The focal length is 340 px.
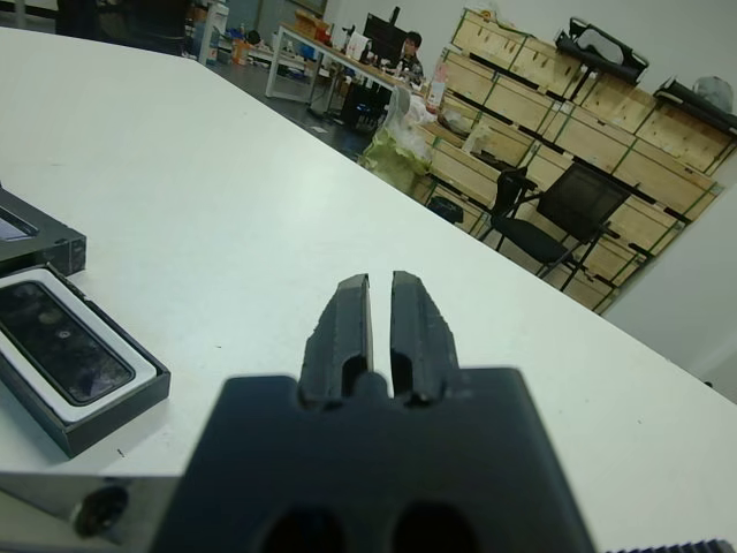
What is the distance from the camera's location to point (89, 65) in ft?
1.666

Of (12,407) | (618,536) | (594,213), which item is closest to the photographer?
(12,407)

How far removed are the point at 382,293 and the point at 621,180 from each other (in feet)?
8.189

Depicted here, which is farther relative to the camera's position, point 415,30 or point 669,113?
point 415,30

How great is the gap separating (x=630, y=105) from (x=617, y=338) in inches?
99.19

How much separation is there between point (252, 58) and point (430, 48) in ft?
7.609

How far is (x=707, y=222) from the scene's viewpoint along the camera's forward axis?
1962 millimetres

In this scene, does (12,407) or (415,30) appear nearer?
(12,407)

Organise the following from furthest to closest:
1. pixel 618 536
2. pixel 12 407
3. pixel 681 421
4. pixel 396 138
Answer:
pixel 396 138
pixel 681 421
pixel 618 536
pixel 12 407

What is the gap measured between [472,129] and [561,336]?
2703 millimetres

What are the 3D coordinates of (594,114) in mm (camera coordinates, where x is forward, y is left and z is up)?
(2254, -1424, 1204)

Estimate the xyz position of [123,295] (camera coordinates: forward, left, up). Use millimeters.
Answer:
(224, 169, 0)

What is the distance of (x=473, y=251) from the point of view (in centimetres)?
54.9

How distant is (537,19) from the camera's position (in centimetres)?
246.9

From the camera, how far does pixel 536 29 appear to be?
8.161 feet

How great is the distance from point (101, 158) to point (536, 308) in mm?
533

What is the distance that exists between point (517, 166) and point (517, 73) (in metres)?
0.674

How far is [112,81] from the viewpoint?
49.4cm

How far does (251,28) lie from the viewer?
4426 millimetres

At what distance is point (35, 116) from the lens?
341 millimetres

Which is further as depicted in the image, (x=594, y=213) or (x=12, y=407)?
(x=594, y=213)

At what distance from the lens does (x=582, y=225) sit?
2082mm

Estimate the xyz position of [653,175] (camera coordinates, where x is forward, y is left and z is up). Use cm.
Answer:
(208.5, -168.3, 74.0)
